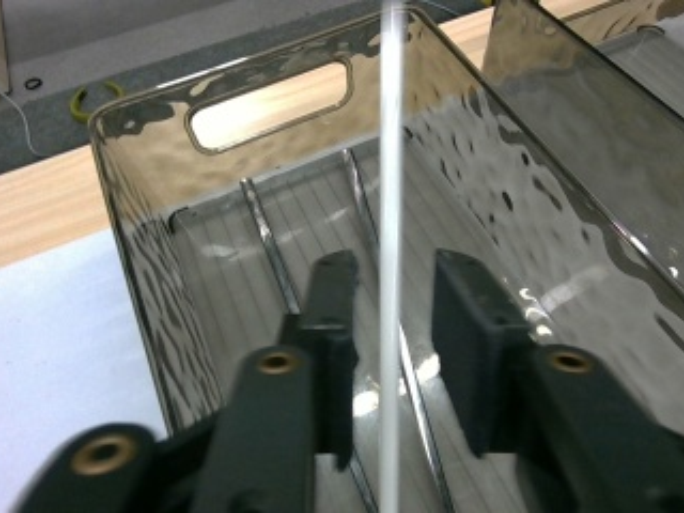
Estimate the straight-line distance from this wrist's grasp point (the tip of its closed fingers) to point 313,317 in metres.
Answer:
0.034

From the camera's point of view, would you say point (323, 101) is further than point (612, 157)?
Yes

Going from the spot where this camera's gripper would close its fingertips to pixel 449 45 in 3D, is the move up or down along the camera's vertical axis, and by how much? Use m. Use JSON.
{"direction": "up", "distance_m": 0.100}

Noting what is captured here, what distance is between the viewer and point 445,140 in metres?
0.237

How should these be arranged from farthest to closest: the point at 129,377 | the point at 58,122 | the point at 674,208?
the point at 58,122 > the point at 129,377 > the point at 674,208

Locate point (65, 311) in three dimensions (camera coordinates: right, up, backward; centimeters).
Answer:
(-13.7, -2.7, -23.4)

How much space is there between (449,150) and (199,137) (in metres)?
0.128

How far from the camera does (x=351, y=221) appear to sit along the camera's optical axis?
0.248 metres

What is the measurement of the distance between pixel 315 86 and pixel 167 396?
0.168 meters

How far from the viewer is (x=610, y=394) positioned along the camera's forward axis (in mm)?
61

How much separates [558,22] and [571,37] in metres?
0.011

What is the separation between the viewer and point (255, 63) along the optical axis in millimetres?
210

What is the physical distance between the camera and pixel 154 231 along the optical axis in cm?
21.7

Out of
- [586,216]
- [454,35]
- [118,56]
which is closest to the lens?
[586,216]

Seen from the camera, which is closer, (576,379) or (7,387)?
(576,379)

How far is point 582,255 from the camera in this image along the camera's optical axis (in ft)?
0.562

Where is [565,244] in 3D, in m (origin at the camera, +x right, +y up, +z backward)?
(0.088, 0.005, -0.179)

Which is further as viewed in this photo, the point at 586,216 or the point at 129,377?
the point at 129,377

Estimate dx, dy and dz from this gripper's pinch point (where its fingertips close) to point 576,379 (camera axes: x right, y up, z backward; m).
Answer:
(0.020, -0.010, 0.048)

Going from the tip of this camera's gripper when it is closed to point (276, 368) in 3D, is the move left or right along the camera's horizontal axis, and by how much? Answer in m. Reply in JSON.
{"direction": "left", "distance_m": 0.023}

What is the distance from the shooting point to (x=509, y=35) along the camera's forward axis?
0.239 meters

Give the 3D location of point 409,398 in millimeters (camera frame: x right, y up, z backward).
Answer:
(29, -61, -198)

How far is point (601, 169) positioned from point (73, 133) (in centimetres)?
138.5

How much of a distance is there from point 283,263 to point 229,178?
62 mm

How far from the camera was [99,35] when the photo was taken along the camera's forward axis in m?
1.501

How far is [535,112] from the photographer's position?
24.4 centimetres

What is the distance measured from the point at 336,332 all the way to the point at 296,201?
0.599 ft
